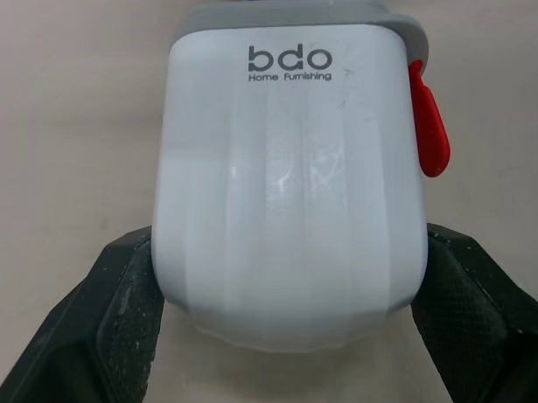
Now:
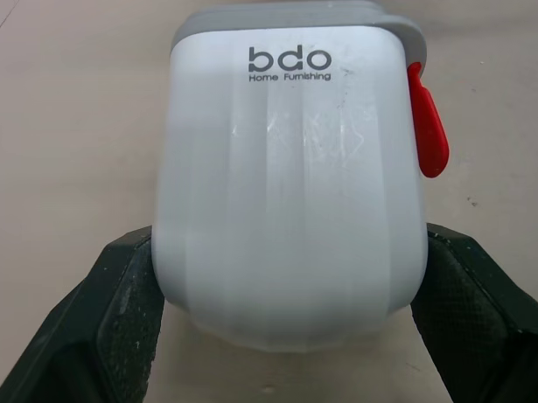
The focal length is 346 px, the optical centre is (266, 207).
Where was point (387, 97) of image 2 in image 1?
moved
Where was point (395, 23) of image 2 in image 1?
moved
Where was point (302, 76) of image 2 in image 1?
moved
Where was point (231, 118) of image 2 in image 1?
moved
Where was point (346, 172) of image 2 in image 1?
moved
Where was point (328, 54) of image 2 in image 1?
moved
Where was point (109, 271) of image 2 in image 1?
on the gripper
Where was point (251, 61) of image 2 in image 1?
moved
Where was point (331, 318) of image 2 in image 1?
moved
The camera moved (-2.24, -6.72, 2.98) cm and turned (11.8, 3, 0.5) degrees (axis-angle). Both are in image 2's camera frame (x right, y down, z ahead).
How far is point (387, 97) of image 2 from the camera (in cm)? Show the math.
Same point in image 1: it moved, so can't triangulate
Depth by eye ≈ 7.7 cm
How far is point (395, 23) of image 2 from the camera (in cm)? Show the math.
Same point in image 1: it moved, so can't triangulate
Depth by eye ≈ 8.4 cm
